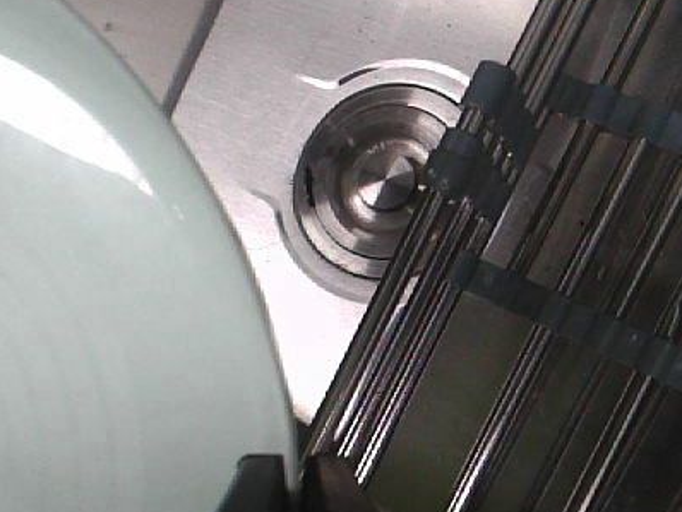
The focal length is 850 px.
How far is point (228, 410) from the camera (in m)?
0.128
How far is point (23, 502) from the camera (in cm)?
14.2
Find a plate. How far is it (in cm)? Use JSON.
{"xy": [14, 370], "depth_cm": 14.1}
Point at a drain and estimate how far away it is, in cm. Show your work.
Pixel: (364, 156)
Edges: (314, 276), (401, 84)
Size in pixels = √((401 - 314)² + (276 - 84)²) = 211 px
True size ≈ 12.1 cm
Distance = focal length × true size / size in pixels = 850 × 12.1 / 211 = 48.7 cm
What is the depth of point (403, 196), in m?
0.483
